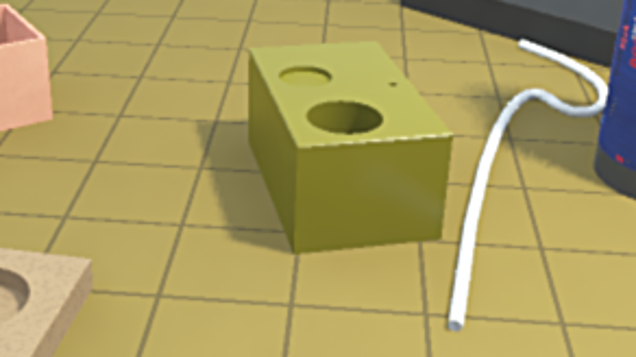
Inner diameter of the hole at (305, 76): 2.5 centimeters
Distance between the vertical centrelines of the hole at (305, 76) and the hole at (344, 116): 4.6 centimeters
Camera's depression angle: 29°
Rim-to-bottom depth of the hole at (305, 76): 0.3 centimeters
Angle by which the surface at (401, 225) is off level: 90°
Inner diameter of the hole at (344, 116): 3.3 centimeters
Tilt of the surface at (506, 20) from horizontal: 90°
